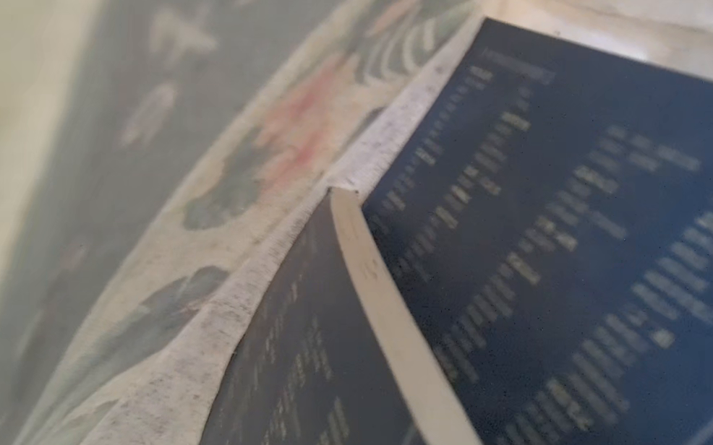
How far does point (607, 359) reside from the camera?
4.21 inches

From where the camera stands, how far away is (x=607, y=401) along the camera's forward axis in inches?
4.11

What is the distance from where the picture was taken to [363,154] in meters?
0.177

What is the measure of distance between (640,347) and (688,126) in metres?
0.045

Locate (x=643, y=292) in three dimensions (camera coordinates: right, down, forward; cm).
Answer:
(5.9, 1.3, 10.6)

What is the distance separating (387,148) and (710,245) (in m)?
0.100

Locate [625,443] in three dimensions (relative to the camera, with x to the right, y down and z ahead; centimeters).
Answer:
(5.2, 4.0, 10.0)

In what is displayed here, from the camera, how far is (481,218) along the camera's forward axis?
0.466 feet

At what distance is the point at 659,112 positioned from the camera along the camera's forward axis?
0.376ft

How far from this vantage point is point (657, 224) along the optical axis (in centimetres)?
10.8

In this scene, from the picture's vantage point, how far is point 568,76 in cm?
13.2

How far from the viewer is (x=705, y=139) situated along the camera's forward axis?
0.106m

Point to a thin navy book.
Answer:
(301, 375)
